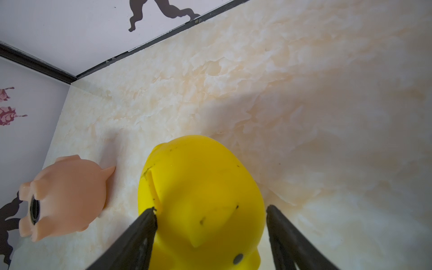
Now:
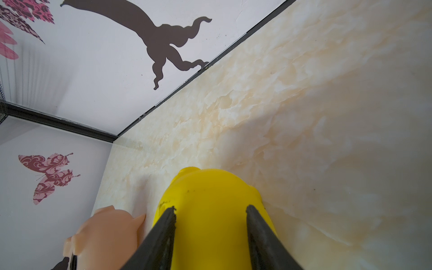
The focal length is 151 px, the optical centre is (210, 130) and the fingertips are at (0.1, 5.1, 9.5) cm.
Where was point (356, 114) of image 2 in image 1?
[327, 109]
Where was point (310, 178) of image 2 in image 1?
[278, 154]
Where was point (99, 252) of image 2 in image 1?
[65, 198]
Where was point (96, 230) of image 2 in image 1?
[60, 177]
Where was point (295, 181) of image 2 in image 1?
[266, 155]
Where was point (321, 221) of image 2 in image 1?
[278, 188]
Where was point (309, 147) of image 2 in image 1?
[284, 129]
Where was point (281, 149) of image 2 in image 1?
[260, 127]
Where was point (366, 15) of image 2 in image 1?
[363, 17]
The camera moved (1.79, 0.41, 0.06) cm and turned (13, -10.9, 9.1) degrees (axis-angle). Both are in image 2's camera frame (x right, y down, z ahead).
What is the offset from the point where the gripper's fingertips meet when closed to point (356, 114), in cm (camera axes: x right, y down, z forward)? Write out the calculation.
In image 1: (327, 109)
Lens distortion: small
With the camera's turn undone = (327, 109) rotated by (-13, 10.9, -9.1) degrees = (375, 119)
Shift in x = 375 - 356 = 19 px
Pixels from centre = 375 - 210 = 165 px
Depth = (focal length · move right - pixels from centre · move ahead) / shift = (151 · 1.79 - 165 · 0.06) / 19 = (270.29 - 9.9) / 19 = 260.39 / 19 = 13.7 cm
Right of the camera ≈ 13.2 cm
Down from the camera ≈ -1.3 cm
Offset = (right, down, depth) - fingertips = (13.2, -1.3, 13.7) - (0.1, 5.1, 9.5) = (13.1, -6.4, 4.2) cm
Between the fingers? no
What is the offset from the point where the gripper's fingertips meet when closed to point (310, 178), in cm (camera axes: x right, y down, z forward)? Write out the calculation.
In image 1: (278, 154)
Lens distortion: small
With the camera's turn undone = (278, 154) rotated by (-13, 10.9, -9.1) degrees = (329, 180)
Shift in x = 329 - 310 = 19 px
Pixels from centre = 329 - 210 = 119 px
Depth = (focal length · move right - pixels from centre · move ahead) / shift = (151 · 1.79 - 119 · 0.06) / 19 = (270.29 - 7.14) / 19 = 263.15 / 19 = 13.8 cm
Right of the camera ≈ 9.1 cm
Down from the camera ≈ 4.1 cm
Offset = (right, down, depth) - fingertips = (9.1, 4.1, 13.8) - (0.1, 5.1, 9.5) = (9.0, -1.0, 4.3) cm
Between the fingers? no
